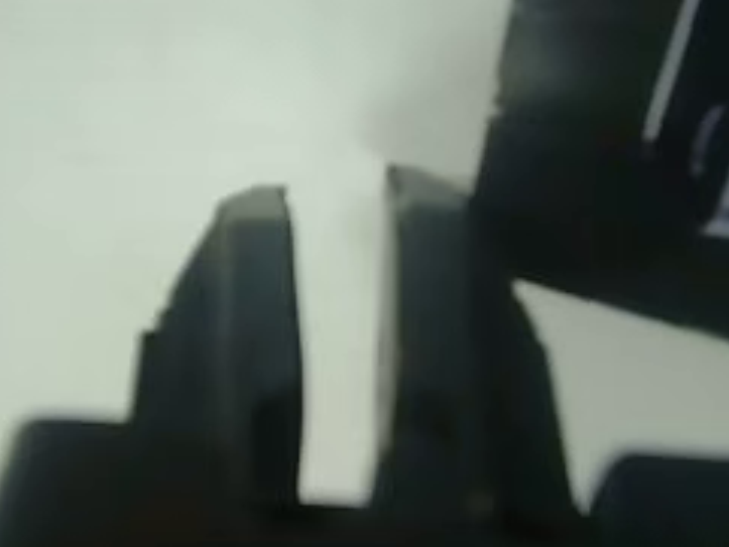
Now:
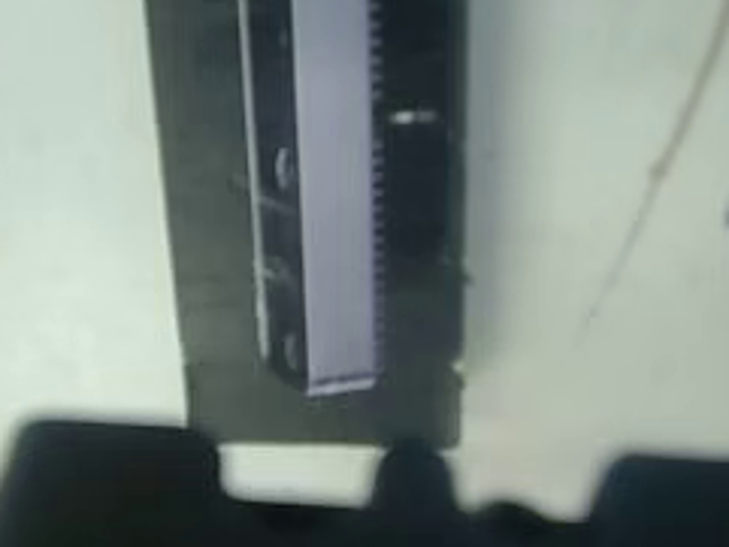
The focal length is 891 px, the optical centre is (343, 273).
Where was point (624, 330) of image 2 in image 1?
out of view
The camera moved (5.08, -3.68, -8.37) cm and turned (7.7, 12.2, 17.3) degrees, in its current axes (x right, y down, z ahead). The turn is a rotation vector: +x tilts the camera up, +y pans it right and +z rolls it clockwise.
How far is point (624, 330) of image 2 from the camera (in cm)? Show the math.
Same point in image 1: out of view, so can't triangulate
Estimated depth: about 18.7 cm
